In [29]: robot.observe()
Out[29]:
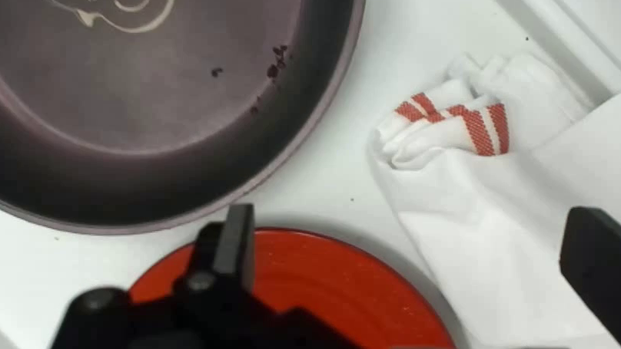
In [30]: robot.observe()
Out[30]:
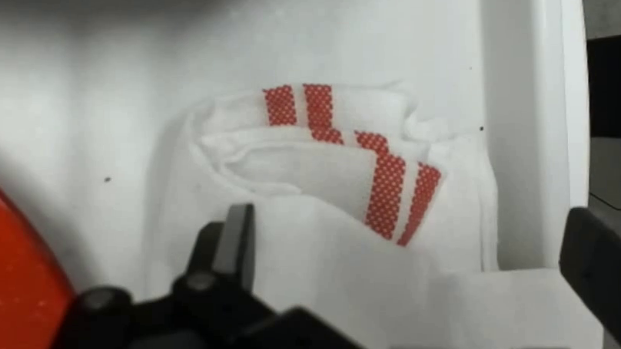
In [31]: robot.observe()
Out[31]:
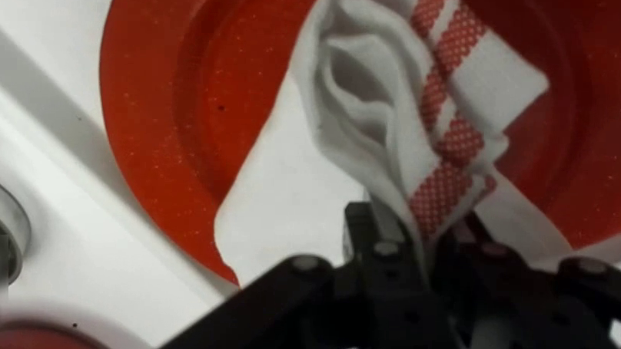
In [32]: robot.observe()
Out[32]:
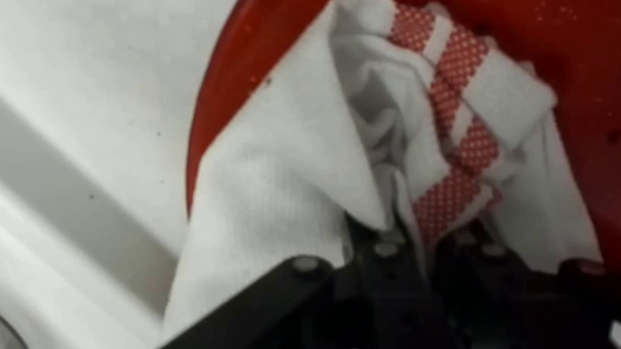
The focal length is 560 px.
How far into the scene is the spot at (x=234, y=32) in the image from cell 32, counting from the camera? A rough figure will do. About 14 cm.
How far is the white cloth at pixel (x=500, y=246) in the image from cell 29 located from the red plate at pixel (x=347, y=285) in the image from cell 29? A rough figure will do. About 10 cm.
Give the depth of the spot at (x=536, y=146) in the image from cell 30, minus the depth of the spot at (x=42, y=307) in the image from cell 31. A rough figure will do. -20 cm.
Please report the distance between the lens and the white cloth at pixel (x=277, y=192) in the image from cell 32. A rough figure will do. About 15 cm.
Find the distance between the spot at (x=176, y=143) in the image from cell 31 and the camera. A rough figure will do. About 28 cm.
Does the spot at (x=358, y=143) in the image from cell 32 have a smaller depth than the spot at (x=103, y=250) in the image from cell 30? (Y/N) Y.
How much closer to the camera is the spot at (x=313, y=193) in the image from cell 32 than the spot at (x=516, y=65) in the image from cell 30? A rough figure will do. 8 cm.
